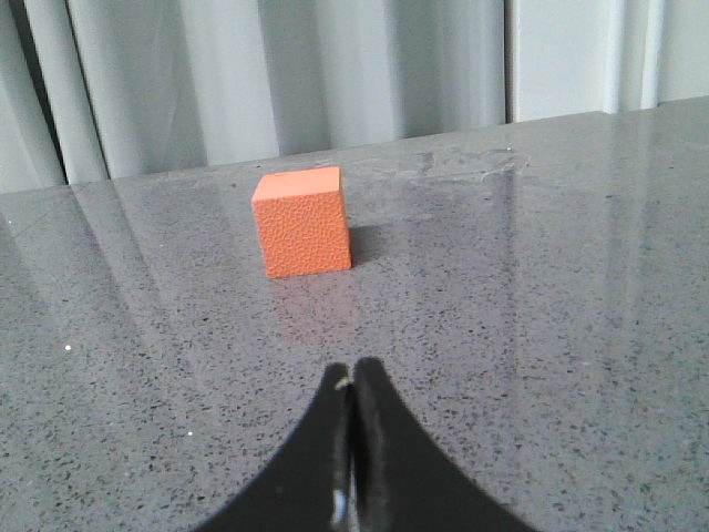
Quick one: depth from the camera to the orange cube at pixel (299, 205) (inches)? The camera is 13.9 inches from the orange cube at pixel (299, 205).
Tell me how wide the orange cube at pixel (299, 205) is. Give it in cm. That'd be about 5.9 centimeters.
